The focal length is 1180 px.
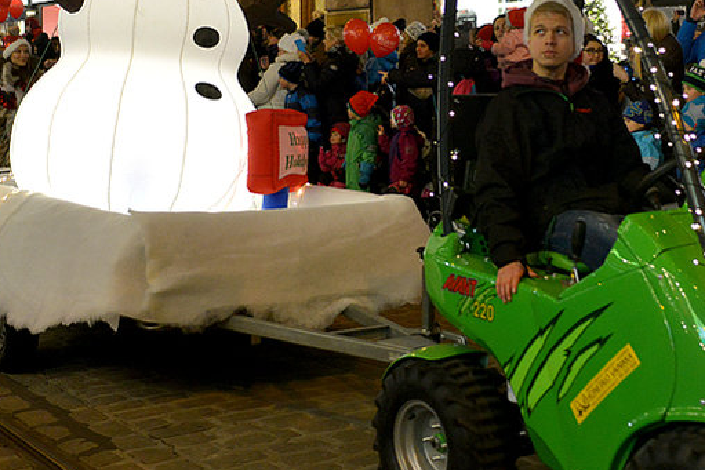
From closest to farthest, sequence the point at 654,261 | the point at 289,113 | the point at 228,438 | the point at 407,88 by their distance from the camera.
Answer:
the point at 654,261 → the point at 228,438 → the point at 289,113 → the point at 407,88

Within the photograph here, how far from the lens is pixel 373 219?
634 centimetres

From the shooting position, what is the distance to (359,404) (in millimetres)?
6003

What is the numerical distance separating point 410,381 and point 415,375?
0.03 meters

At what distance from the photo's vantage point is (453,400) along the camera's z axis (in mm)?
4087

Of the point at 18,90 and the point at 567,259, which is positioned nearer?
the point at 567,259

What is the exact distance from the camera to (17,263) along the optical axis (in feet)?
20.4

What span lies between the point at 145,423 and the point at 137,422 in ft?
0.16

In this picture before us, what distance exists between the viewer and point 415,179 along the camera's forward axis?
411 inches

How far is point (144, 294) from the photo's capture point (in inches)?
222

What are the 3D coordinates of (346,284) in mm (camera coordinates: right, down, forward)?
(-22, 251, 6170)

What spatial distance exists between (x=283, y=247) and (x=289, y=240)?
0.15 feet

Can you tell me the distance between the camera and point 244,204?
6765mm

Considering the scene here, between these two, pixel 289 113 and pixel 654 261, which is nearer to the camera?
pixel 654 261

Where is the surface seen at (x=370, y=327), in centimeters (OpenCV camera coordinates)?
(10, 46, 607)

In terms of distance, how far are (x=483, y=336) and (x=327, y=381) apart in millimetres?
2386

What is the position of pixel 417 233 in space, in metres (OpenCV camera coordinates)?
(0.36, -0.01, 6.50)

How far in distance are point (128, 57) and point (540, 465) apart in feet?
10.3

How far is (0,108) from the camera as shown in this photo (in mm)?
10656

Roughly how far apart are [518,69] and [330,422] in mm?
2202

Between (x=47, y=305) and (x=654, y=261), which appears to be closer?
(x=654, y=261)

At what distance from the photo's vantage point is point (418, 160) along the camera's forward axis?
1041 cm

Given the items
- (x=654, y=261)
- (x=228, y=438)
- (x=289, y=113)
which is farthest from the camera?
(x=289, y=113)
